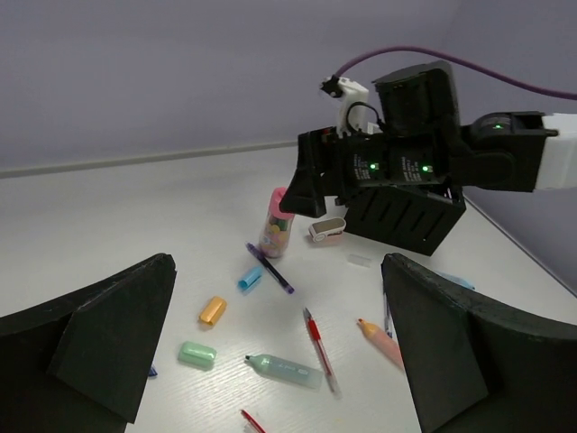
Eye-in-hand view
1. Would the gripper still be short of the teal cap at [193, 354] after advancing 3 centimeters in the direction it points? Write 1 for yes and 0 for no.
1
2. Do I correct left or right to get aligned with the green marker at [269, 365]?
left
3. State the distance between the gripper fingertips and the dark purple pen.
43.5 centimeters
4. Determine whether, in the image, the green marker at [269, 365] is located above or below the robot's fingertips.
below
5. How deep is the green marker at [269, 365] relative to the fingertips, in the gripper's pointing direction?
5.7 centimeters
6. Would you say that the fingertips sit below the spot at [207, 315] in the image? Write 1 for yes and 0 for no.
0
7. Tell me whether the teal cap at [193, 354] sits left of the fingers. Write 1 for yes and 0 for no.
1
